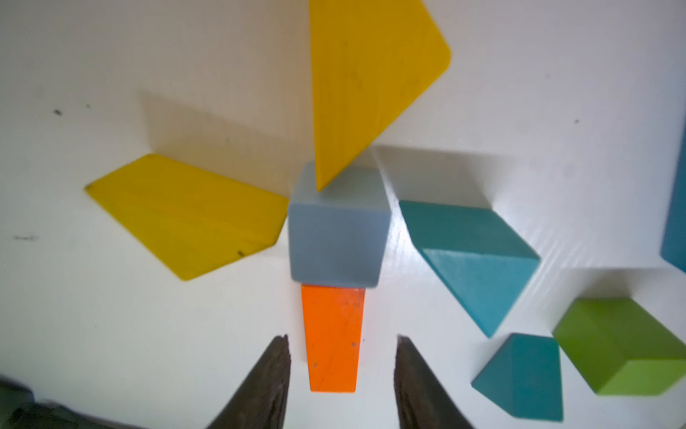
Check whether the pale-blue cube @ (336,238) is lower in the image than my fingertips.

no

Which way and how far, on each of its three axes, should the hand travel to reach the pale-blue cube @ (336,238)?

left 2 millimetres, then up 49 millimetres, then back 2 millimetres

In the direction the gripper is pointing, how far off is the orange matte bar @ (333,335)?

20 millimetres

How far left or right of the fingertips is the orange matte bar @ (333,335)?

left 5 millimetres

